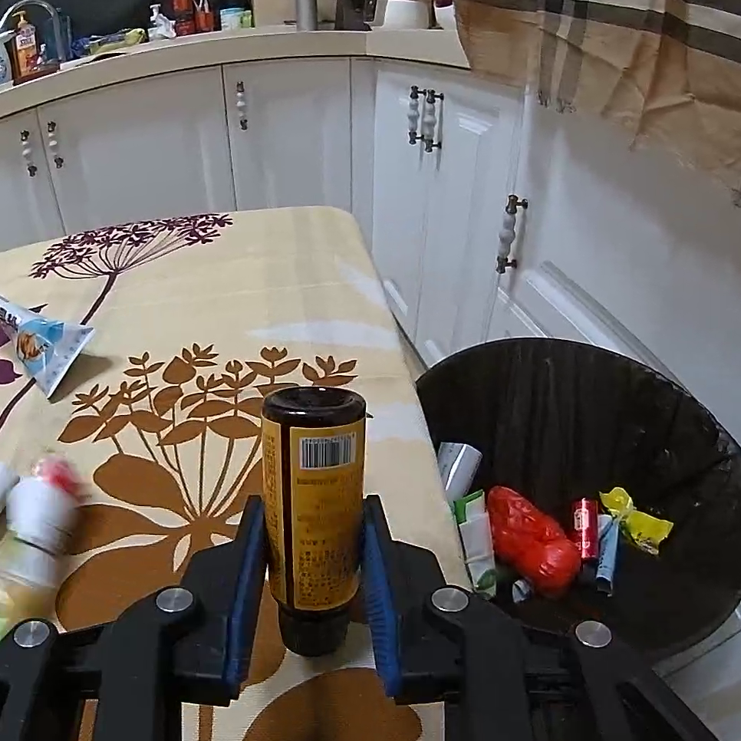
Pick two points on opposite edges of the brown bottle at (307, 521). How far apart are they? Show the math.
True size ~ 2.2 cm
Endpoints: (265, 519), (362, 524)
Size in the image = sqrt((362 - 265)**2 + (524 - 519)**2) = 97 px
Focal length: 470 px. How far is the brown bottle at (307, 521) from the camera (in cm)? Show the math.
Depth = focal length * true size / size in the image = 470 * 2.2 / 97 = 10.7 cm
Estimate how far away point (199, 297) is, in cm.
27.4
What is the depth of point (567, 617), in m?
0.277
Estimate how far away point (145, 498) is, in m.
0.169
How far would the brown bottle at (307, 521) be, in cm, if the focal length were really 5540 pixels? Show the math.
Depth = focal length * true size / size in the image = 5540 * 2.2 / 97 = 125.6 cm
